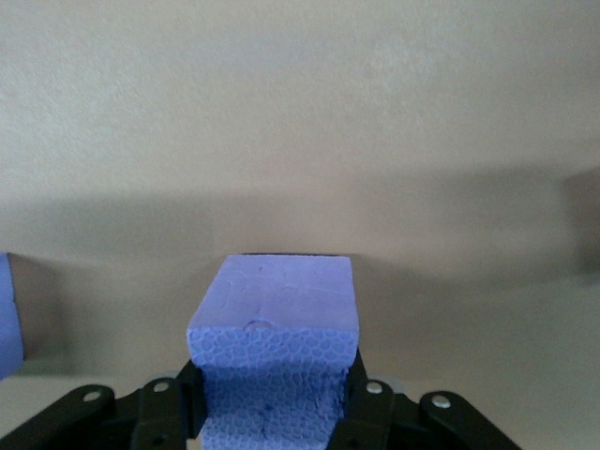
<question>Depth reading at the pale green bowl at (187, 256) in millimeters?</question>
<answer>I can't answer that: there isn't a pale green bowl in the photo.</answer>
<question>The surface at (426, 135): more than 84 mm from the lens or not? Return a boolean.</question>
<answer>True</answer>
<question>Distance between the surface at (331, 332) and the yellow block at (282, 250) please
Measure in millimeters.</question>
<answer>I don't see the yellow block anywhere in the frame.</answer>
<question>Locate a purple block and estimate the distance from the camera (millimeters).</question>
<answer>(274, 342), 123 mm</answer>
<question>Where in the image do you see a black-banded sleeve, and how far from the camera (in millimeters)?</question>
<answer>I'd need a view that shows the black-banded sleeve, and this one doesn't.</answer>
